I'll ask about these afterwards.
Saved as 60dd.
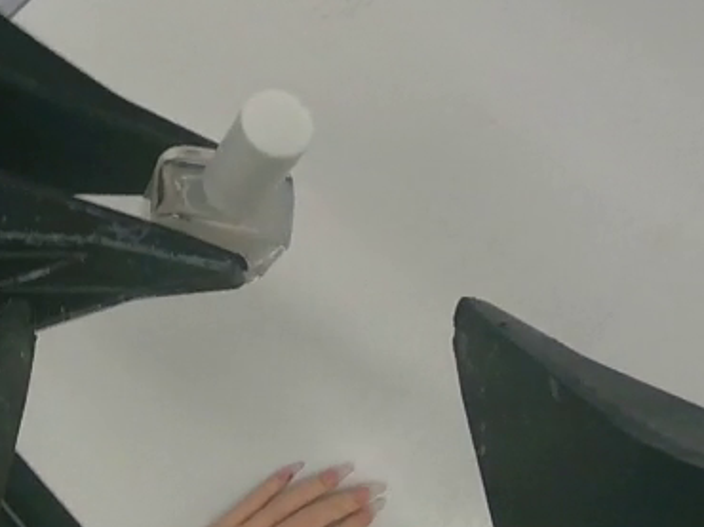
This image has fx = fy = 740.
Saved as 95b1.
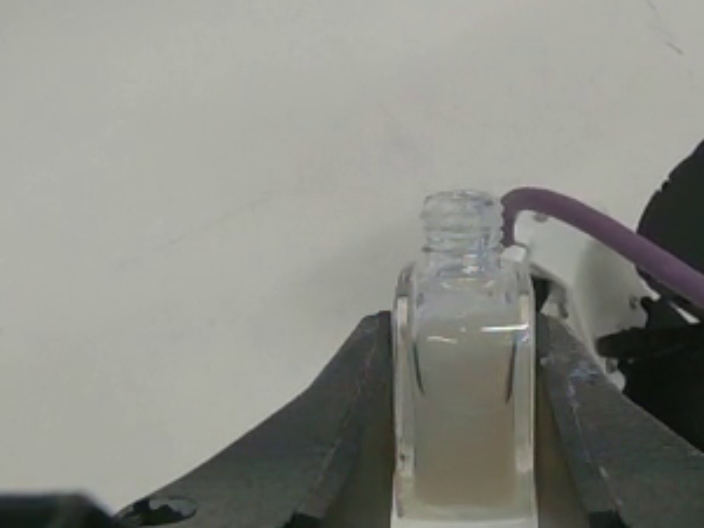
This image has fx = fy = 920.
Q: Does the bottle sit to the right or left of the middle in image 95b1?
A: Right
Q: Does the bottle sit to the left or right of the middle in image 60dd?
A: Left
